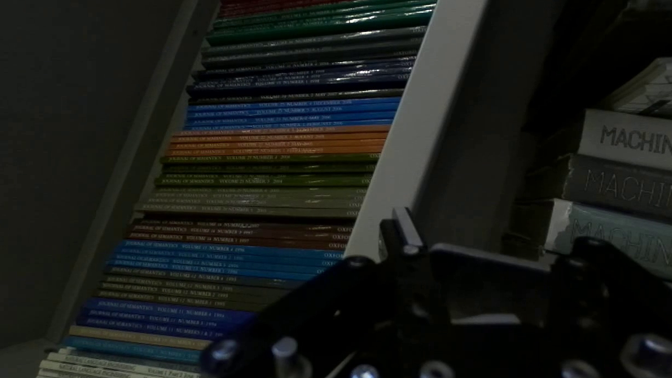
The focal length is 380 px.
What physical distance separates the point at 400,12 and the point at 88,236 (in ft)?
1.631

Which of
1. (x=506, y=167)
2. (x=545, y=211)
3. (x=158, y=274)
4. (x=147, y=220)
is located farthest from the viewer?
(x=506, y=167)

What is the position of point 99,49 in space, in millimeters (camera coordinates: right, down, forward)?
(-286, -169, 453)

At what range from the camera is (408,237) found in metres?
0.133

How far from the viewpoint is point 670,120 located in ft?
0.963

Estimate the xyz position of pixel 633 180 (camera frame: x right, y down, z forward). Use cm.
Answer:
(22.9, -0.6, 28.9)

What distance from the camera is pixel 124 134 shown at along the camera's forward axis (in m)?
0.526

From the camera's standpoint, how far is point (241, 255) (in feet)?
1.070

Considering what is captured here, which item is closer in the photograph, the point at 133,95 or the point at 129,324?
the point at 129,324

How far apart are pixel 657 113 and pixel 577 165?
0.243ft

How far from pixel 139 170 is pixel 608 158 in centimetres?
55.9

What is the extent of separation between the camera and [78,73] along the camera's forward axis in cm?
43.8

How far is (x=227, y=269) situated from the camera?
32.5 cm

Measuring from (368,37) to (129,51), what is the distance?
0.341 m

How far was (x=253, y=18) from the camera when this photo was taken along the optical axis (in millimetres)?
365

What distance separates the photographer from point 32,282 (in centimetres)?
46.9

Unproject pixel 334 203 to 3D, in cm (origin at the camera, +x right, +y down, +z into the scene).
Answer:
(-0.1, 1.2, 32.3)

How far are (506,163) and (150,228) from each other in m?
0.403

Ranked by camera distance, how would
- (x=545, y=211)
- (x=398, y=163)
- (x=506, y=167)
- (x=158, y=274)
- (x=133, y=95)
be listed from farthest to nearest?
(x=133, y=95) → (x=506, y=167) → (x=158, y=274) → (x=545, y=211) → (x=398, y=163)

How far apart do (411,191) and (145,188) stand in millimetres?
495

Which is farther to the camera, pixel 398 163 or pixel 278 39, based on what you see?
pixel 278 39

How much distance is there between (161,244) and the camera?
0.347 meters
